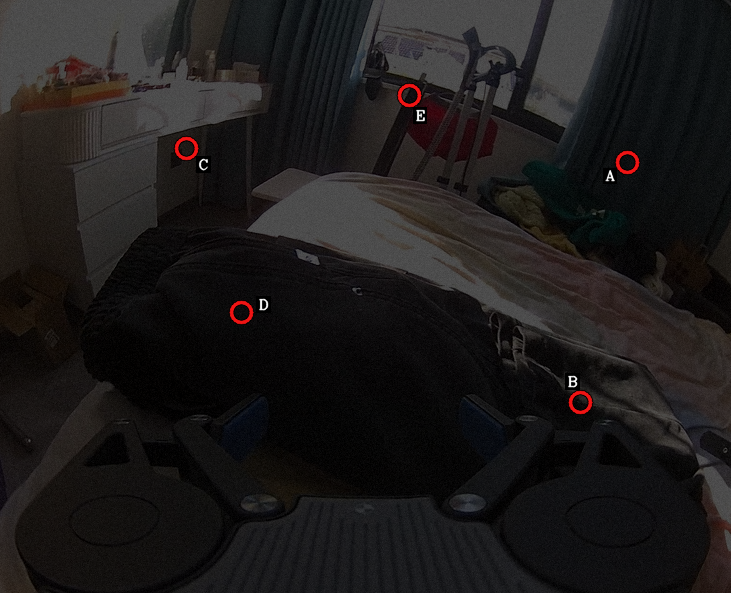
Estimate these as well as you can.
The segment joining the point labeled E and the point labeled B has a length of 985mm.
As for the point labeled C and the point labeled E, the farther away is the point labeled C.
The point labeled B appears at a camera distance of 302mm.
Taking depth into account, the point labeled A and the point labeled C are 2382mm apart.
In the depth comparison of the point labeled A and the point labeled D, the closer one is the point labeled D.
